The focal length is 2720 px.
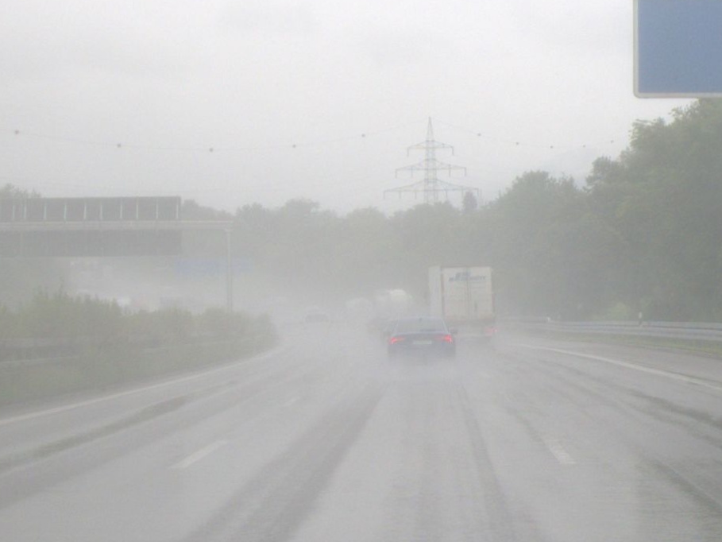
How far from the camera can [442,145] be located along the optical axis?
1968 inches

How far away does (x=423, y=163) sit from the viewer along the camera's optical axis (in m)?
50.0

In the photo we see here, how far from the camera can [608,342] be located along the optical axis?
50.0 meters

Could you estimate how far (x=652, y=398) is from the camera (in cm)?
4986

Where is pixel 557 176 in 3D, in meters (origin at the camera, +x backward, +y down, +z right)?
(-50.01, -1.72, 3.61)

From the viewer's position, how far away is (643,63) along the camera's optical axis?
49.7 metres

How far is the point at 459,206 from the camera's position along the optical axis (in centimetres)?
4994

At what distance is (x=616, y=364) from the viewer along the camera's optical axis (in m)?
49.8

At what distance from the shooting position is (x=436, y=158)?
164ft

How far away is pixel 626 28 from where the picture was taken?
49.7 m
